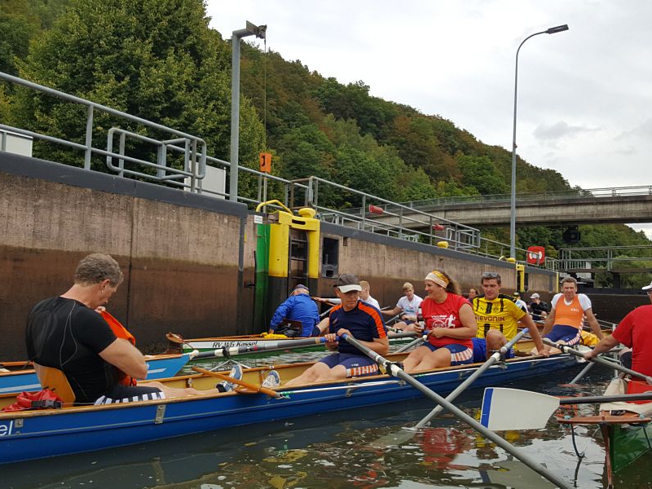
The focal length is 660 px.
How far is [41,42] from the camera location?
2873cm

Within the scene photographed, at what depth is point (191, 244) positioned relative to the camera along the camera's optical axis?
12923mm

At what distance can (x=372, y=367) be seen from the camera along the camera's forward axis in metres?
8.76

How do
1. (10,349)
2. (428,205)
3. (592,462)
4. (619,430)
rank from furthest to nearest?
(428,205) → (10,349) → (592,462) → (619,430)

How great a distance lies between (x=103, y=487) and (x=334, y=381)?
3485 mm

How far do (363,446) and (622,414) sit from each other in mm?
2707

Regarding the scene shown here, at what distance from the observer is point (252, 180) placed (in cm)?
3354

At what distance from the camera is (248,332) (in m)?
14.6

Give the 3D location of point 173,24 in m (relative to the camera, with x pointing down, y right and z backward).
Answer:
(-9.69, -6.71, -29.14)

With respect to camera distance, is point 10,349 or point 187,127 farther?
point 187,127

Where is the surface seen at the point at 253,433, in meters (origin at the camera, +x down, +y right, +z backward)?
(2.11, -0.81, -7.36)

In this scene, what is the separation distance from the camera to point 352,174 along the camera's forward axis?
2600 inches

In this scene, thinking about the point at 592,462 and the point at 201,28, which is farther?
the point at 201,28

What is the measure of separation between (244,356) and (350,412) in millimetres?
4593

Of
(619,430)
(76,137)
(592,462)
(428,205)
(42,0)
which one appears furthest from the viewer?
(42,0)

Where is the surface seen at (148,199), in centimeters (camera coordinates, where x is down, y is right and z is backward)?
(-82, -322, -1206)

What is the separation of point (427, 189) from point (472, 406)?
6548 cm

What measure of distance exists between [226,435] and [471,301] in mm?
6312

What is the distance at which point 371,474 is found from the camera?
601 cm

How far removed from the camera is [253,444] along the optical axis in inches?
275

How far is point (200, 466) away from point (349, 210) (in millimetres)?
44839

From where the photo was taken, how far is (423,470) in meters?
6.18

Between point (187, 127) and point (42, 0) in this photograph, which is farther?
point (42, 0)
